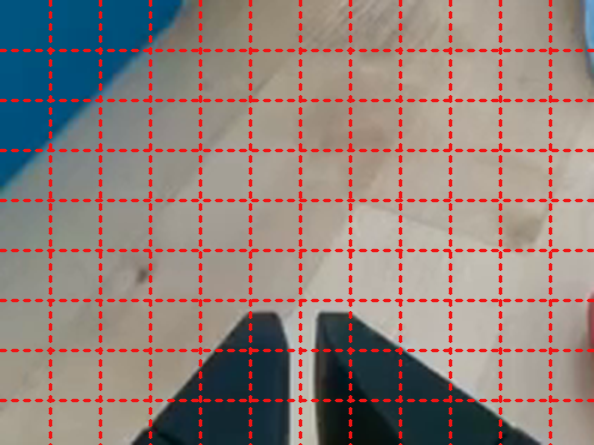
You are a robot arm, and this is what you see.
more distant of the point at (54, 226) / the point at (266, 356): The point at (54, 226)
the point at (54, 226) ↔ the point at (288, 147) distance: 7.2 centimetres
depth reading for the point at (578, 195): 25.7 centimetres
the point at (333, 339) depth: 9.8 centimetres
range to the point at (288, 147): 27.2 centimetres
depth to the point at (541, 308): 23.0 centimetres
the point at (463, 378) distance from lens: 21.5 centimetres
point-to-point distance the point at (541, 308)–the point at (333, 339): 14.4 centimetres
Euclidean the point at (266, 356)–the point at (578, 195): 18.4 centimetres
